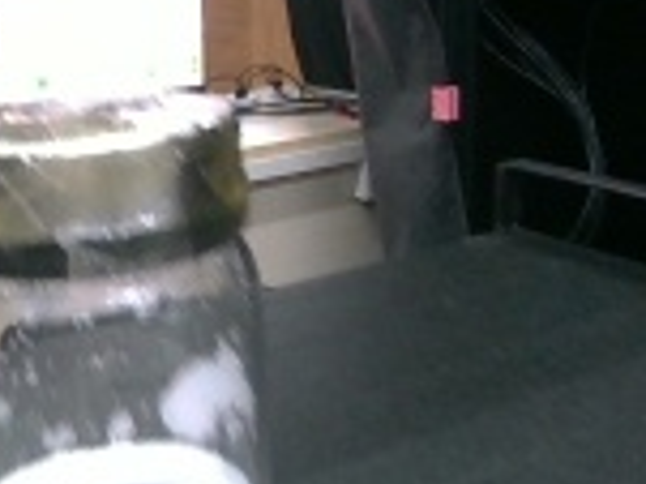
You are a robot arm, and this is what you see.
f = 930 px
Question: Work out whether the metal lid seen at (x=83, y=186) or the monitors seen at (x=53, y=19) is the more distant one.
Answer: The monitors.

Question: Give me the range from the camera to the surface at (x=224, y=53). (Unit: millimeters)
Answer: 2669 millimeters.

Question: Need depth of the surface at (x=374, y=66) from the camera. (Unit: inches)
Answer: 61.8 inches.

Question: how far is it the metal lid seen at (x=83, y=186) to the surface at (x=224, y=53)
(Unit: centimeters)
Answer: 260.2 centimeters.

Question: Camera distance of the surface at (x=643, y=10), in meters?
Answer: 1.440 meters.

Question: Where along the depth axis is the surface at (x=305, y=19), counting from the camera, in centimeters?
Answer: 196.6 centimeters.

